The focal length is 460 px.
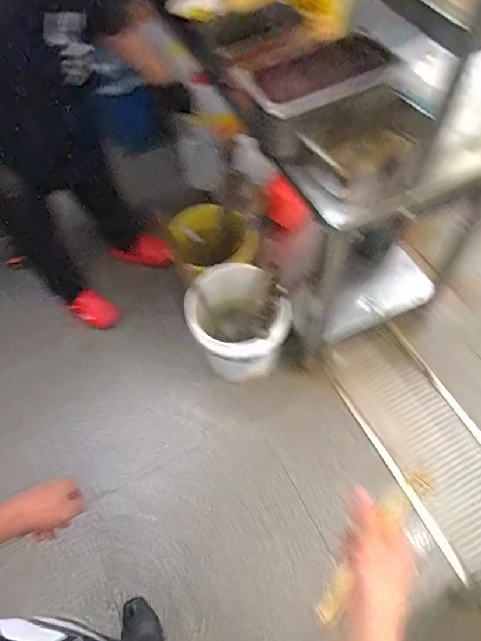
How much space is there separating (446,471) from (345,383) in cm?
39.3

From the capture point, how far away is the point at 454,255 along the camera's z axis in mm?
1576

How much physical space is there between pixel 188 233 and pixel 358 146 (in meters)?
0.85

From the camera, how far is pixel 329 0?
119.1cm

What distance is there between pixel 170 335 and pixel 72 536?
76.8cm

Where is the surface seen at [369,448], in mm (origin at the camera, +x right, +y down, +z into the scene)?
(403, 399, 1438)

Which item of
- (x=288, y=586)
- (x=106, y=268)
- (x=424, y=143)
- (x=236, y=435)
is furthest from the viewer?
(x=106, y=268)

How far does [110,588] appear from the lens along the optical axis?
126.4 cm

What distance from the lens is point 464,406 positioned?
62.83 inches

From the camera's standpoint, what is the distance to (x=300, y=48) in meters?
1.03

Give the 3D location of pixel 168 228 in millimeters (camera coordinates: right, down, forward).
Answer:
(-253, -325, 1624)

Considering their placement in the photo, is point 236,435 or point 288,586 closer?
point 288,586

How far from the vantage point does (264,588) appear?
1286mm

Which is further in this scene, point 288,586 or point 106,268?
point 106,268

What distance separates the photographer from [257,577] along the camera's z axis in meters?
1.30

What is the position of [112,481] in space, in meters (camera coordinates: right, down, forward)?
(-0.384, 0.485, 1.384)

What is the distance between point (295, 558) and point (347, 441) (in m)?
0.38

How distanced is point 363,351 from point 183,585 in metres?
0.88

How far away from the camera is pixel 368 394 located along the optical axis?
147.8 centimetres

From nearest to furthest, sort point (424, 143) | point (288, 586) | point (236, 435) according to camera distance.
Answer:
point (424, 143) → point (288, 586) → point (236, 435)

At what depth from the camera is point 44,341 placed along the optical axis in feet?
5.55

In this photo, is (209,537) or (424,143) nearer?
(424,143)

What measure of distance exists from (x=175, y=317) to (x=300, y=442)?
68.0 cm
